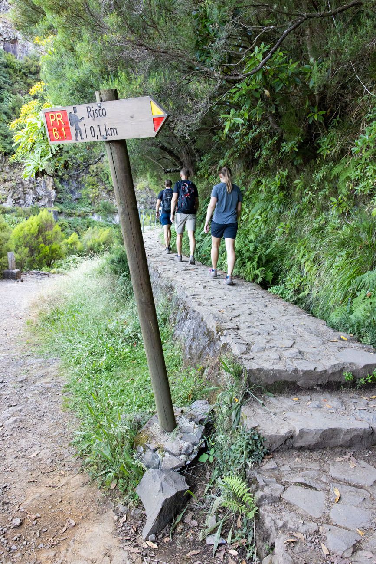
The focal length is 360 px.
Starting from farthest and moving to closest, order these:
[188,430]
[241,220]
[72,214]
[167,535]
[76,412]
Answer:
[72,214] > [241,220] > [76,412] > [188,430] > [167,535]

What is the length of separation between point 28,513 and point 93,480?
54 cm

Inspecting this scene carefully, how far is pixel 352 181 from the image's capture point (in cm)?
514

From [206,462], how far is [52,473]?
4.90 ft

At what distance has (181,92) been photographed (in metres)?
6.15

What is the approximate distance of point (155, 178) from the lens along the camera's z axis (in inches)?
601

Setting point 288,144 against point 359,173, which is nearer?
point 359,173

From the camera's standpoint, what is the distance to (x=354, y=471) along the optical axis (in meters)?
2.45

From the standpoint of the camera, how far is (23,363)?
595cm

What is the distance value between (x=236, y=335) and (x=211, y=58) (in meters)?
4.32

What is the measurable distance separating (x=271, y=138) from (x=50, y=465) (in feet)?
21.9

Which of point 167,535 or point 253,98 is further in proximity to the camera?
point 253,98

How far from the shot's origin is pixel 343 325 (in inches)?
164

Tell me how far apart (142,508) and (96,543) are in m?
0.40

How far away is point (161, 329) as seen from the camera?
228 inches

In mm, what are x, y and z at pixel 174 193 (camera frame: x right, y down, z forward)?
(-265, -1809, 7410)

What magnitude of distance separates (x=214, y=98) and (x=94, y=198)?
32.4 m

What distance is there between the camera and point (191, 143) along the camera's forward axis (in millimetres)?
11000

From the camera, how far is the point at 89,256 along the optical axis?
14750 millimetres

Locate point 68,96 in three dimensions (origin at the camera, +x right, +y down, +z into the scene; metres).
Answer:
(-2.68, -4.16, 8.16)

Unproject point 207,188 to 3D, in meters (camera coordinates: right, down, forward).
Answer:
(0.56, -2.72, 10.61)

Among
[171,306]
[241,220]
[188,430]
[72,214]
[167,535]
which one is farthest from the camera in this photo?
[72,214]
